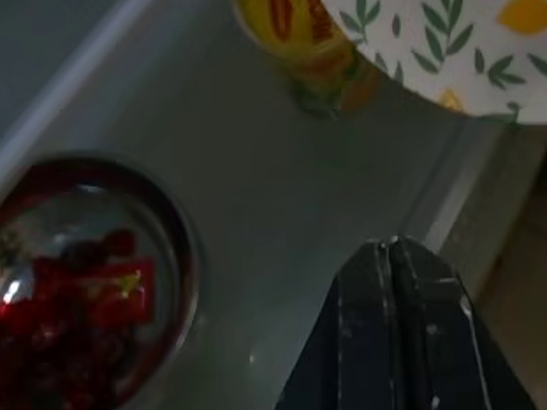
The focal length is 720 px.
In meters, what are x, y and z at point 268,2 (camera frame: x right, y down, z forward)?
(-0.003, -0.121, 0.423)

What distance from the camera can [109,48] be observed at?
10.87 inches

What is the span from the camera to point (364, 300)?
0.09 m

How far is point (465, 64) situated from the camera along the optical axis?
23.3 centimetres

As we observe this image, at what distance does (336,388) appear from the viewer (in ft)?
0.26

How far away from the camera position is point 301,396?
0.256 ft

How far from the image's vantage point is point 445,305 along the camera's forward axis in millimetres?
83

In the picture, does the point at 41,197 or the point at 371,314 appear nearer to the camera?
the point at 371,314

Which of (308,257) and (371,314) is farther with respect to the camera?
(308,257)

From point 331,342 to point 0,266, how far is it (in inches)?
15.21

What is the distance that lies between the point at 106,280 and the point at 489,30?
296 mm

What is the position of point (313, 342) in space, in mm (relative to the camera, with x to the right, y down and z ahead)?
(5, 16, 85)

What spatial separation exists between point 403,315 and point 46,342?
0.37 metres

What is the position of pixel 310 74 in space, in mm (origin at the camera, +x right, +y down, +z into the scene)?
(22, -77, 417)

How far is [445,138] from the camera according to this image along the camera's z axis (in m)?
0.49

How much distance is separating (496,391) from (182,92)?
469 millimetres

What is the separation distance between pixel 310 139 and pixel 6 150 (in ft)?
0.87

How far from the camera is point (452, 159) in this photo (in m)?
0.48

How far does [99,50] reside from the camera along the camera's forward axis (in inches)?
10.81

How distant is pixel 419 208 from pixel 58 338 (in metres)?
0.24
